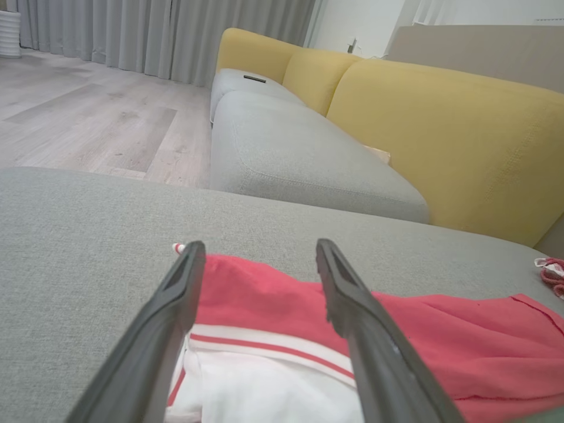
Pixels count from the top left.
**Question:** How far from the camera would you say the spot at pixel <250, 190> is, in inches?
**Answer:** 25.4 in.

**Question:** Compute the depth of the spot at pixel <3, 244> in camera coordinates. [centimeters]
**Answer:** 22.3 cm.

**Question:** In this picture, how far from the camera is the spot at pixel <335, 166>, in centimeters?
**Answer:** 76.2 cm.

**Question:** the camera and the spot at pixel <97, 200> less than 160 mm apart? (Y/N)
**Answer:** N.

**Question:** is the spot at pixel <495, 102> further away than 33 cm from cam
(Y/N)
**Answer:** Y.

